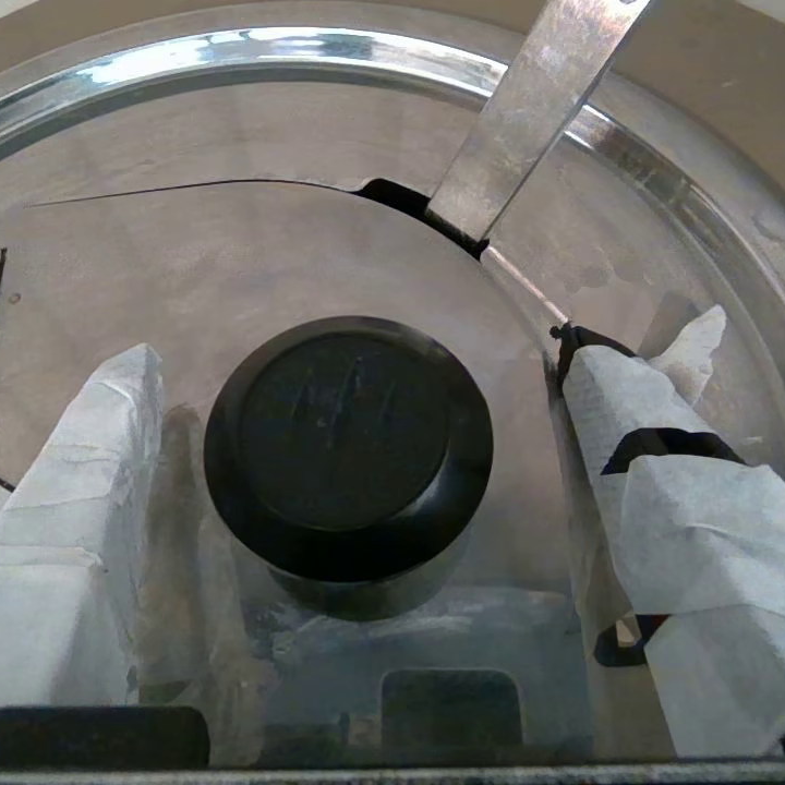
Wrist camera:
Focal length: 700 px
The black knob is approximately 4.3 cm in width.
Between the lid and the black knob, the lens is nearest to the black knob.
